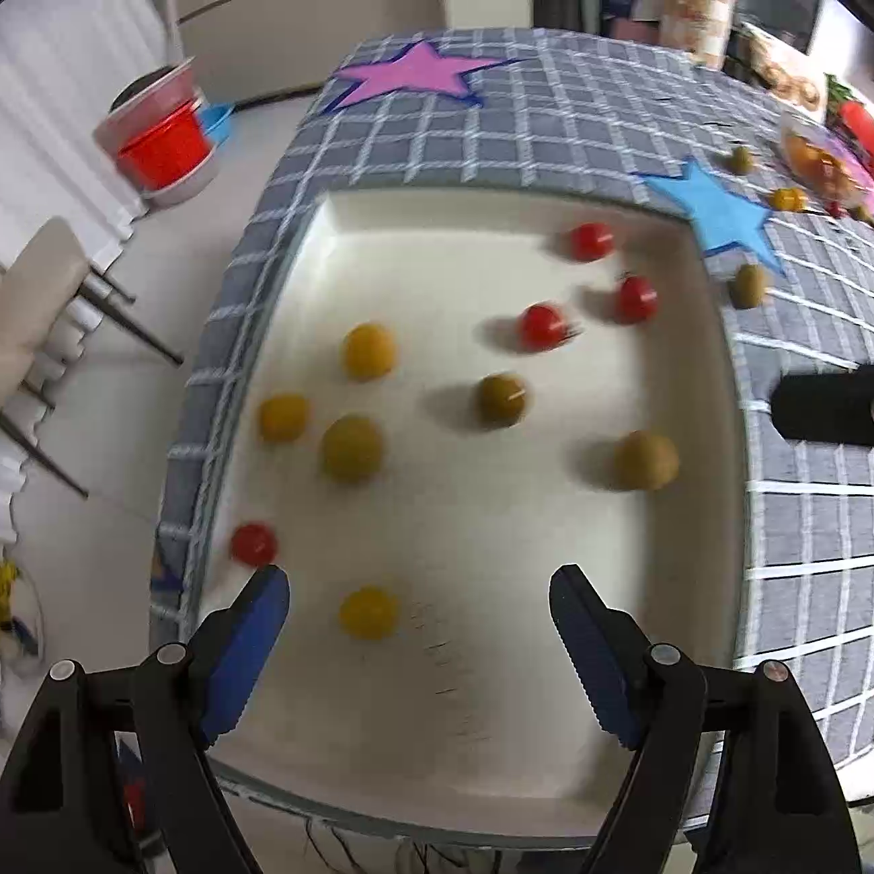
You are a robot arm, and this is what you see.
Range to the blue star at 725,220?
19.5 cm.

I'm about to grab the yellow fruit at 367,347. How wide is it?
2.3 cm.

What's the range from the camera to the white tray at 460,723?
14.2 cm.

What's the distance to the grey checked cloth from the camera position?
23.1 cm.

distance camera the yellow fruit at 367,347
17.0 cm.

